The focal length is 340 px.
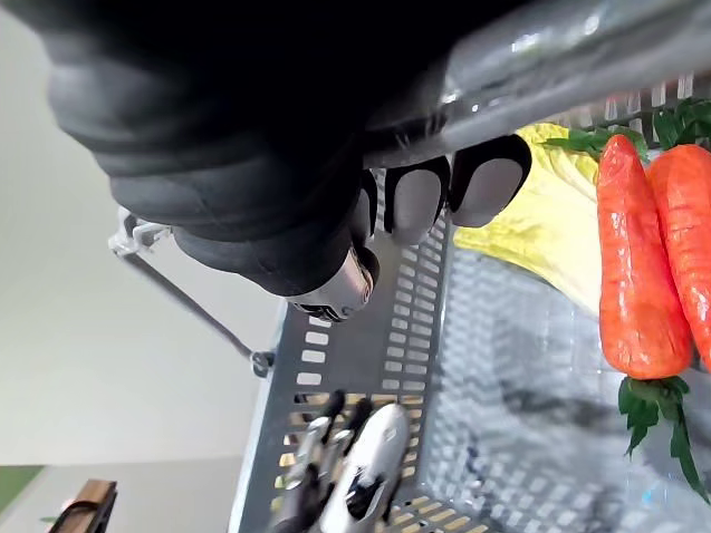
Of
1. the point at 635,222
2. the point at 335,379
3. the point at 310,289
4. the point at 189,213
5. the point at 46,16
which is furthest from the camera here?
the point at 335,379

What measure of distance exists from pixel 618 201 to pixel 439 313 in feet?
0.606

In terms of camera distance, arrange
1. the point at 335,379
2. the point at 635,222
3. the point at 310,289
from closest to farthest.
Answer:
the point at 310,289 → the point at 635,222 → the point at 335,379

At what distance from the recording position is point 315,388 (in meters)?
0.249

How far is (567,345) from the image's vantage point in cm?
26.4

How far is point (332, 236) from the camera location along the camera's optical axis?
0.247ft

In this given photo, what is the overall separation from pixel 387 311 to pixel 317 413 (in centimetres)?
10.3

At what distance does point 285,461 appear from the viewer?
0.790ft

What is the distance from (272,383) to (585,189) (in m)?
0.252

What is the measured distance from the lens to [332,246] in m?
0.079

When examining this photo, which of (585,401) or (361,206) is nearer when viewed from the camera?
(361,206)

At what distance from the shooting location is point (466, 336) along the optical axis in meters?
0.328

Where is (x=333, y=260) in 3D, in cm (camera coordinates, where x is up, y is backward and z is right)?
(0.2, -8.5, -0.6)

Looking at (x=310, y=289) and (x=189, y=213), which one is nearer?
(x=189, y=213)

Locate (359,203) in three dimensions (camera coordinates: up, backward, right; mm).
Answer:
(17, -93, 1)

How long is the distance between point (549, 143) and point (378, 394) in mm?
244

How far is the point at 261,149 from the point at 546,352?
11.56 inches

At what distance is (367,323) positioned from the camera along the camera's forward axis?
0.279m

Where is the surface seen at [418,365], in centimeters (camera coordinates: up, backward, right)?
(-9.7, -32.8, 6.1)

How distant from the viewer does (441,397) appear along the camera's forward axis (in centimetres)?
32.5

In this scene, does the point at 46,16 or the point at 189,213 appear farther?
the point at 189,213

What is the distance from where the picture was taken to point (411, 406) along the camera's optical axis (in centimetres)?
31.9

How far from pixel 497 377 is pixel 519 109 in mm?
283
